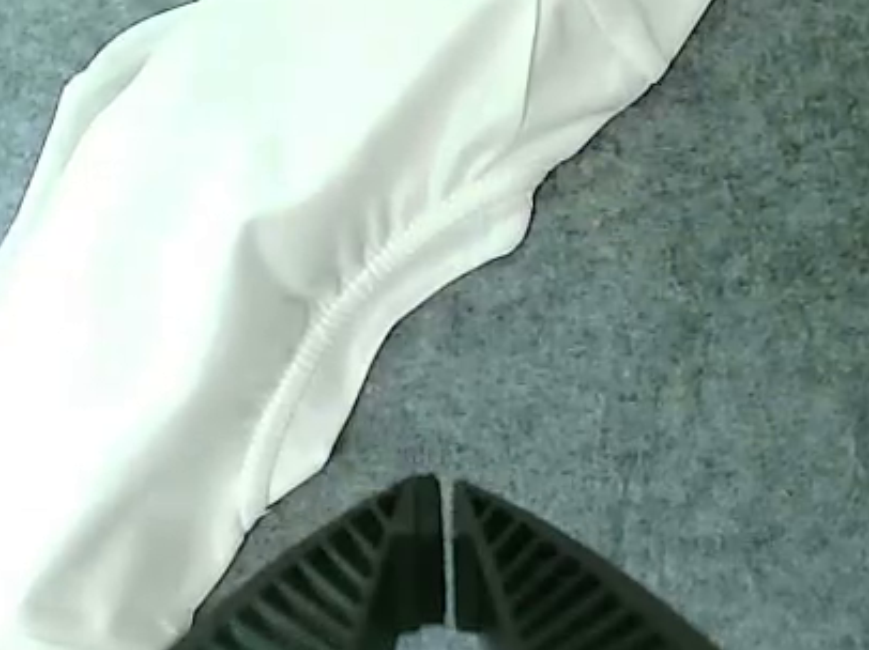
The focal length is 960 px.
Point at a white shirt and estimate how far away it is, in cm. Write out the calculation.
Pixel: (287, 238)
Opposite edges: (93, 60), (396, 321)
Apparent span = sqrt((396 - 93)**2 + (321 - 60)**2) = 400 px
Real span ~ 11.9 cm
Distance = focal length * real span / apparent span = 960 * 11.9 / 400 = 28.6 cm
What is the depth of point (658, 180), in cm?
30.1
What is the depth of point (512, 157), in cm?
29.5
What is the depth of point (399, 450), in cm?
31.0
